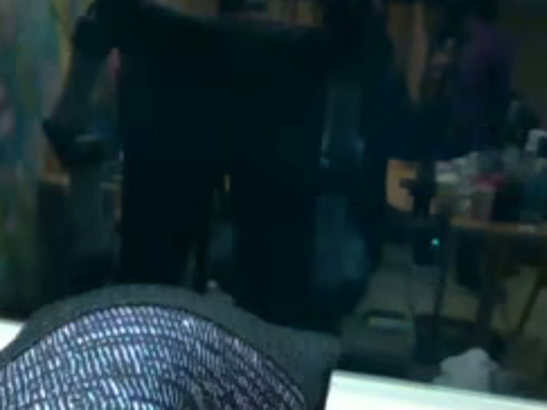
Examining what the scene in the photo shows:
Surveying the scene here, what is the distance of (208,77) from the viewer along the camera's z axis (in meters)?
0.660

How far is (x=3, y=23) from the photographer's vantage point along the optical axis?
66.0cm

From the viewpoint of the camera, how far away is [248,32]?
648mm

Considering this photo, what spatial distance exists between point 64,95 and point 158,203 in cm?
13.6

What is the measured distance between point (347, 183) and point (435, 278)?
0.119 meters

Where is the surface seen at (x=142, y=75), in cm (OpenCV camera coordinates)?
(-12.1, -11.8, 66.4)

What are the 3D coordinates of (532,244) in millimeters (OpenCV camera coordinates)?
(221, 35, 681)

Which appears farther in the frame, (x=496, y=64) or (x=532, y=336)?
(x=532, y=336)

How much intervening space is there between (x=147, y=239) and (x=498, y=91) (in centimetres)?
33.7

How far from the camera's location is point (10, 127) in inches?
26.98

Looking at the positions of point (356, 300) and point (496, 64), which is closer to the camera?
point (496, 64)

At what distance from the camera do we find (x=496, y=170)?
66.6cm

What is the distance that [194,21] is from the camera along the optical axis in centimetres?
64.9

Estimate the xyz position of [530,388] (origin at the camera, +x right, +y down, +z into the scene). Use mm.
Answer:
(234, 171, 716)

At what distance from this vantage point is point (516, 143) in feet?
2.159

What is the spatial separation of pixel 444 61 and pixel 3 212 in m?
0.436

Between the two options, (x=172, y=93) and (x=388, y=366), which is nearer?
(x=172, y=93)

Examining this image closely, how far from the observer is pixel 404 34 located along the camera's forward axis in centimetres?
64.1

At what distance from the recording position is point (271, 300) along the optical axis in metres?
0.714

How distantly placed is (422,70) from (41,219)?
381 mm

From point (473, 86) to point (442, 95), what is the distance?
25mm
